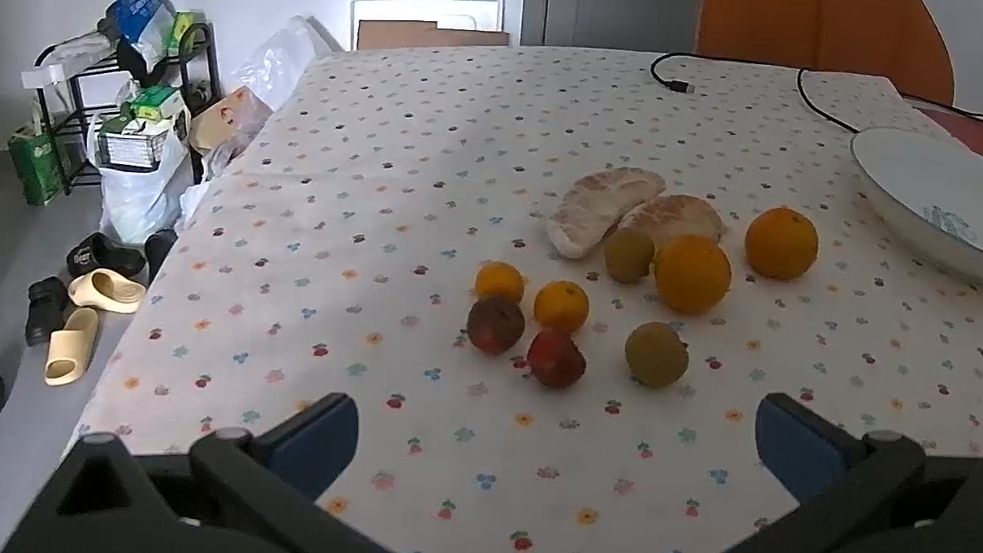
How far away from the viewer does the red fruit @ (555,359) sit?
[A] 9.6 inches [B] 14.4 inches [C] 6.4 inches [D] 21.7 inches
A
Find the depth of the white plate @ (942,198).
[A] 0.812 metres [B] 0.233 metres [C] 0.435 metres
C
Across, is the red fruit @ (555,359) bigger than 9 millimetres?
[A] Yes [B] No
A
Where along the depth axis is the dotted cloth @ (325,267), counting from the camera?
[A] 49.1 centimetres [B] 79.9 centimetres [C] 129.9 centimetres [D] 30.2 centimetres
D
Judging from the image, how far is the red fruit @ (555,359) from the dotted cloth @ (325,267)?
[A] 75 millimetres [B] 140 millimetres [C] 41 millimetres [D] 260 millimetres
B
